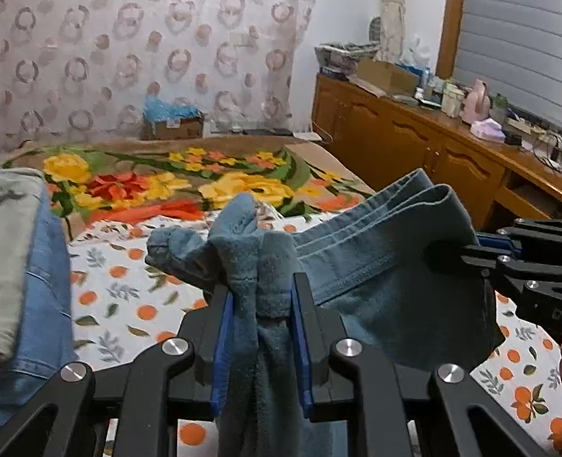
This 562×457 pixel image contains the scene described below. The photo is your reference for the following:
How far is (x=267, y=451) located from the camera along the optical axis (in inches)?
3.89

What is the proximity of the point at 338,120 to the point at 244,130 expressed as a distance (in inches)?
24.32

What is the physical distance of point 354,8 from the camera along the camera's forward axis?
1.941 metres

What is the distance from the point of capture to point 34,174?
0.276 metres

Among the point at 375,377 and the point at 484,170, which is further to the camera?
the point at 484,170

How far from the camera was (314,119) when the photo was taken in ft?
7.520

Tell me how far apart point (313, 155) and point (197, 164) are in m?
0.556

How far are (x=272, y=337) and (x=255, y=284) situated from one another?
0.058 feet

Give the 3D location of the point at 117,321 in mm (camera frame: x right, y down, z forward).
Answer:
(-157, 93, 292)

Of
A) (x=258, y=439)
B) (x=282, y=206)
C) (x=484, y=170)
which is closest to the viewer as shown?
(x=258, y=439)

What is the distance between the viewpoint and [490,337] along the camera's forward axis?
0.550 ft

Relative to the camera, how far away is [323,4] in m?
1.859

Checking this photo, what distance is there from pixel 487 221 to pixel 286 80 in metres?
1.490

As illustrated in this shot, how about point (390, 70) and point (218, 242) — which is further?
point (390, 70)

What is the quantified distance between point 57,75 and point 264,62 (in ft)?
4.179

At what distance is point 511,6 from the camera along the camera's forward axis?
1.195m

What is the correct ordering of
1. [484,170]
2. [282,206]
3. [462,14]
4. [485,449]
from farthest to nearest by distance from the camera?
[462,14] → [484,170] → [282,206] → [485,449]

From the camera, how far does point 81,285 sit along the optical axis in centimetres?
31.7

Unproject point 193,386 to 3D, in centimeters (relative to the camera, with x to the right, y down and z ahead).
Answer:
(-1.9, 3.6, 6.9)

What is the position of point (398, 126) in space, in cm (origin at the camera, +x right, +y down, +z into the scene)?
(62.8, -52.9, 165.0)

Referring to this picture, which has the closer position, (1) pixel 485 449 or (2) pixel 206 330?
(1) pixel 485 449

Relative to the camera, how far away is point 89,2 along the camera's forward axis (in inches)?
51.30

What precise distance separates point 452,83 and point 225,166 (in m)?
1.422
